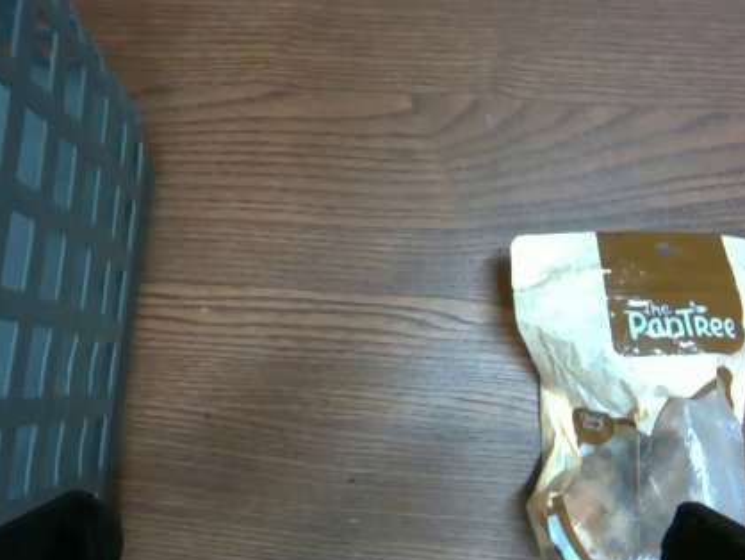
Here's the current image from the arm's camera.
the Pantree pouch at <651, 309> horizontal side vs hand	Right.
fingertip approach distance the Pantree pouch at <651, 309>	185 millimetres.
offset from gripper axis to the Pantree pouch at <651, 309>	130 millimetres right, 46 millimetres down.
